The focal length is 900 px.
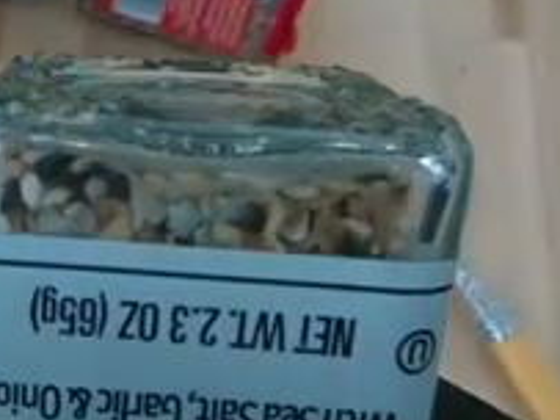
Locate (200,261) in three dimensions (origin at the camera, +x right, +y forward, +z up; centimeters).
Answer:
(-0.6, 6.9, -0.4)

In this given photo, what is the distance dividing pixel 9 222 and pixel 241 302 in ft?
0.062

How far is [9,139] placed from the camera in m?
0.065

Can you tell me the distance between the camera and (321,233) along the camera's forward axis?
70 millimetres

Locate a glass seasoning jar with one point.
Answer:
[200, 346]

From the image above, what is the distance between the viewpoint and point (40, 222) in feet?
0.218

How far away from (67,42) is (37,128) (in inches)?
11.08

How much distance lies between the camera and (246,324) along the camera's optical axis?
2.78 inches

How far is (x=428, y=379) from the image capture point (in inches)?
2.94

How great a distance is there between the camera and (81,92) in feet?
0.239

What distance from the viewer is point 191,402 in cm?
7.2

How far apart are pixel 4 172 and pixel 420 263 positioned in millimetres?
32

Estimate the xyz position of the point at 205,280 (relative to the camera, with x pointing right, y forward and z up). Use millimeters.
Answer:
(-6, 69, -5)

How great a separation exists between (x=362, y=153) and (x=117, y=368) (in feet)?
0.082

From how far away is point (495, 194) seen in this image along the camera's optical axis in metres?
0.357
